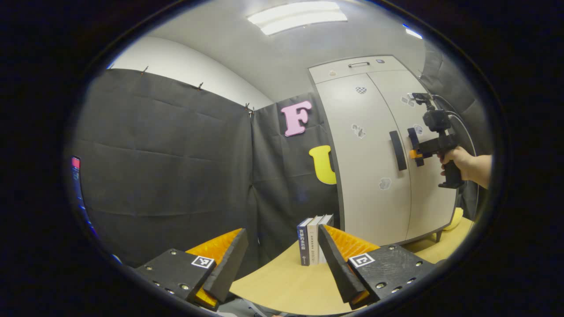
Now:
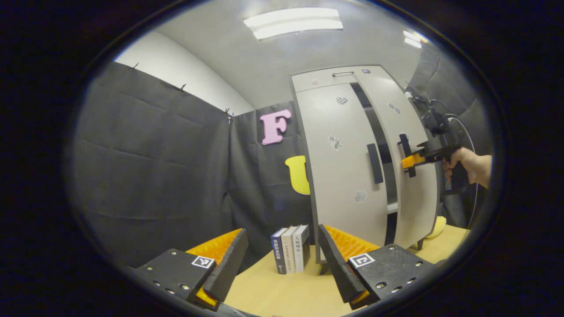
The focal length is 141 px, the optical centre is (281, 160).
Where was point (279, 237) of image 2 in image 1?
[305, 227]
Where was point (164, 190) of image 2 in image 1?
[189, 185]
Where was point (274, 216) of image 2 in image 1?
[299, 206]
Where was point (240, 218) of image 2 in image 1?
[266, 210]
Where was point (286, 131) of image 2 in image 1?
[308, 122]
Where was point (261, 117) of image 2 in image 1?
[282, 109]
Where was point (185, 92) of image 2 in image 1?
[203, 90]
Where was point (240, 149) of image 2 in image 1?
[263, 142]
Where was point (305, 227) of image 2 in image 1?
[330, 216]
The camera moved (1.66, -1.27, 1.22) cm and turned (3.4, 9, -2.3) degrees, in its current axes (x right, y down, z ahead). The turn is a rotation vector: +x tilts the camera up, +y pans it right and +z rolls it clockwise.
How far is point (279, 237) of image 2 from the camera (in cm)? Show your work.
Match in image 1: (305, 227)
Lens distortion: too large to triangulate
Depth ≈ 56.9 cm
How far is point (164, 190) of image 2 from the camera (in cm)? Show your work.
Match in image 1: (189, 185)
Lens distortion: too large to triangulate
Depth ≈ 59.7 cm
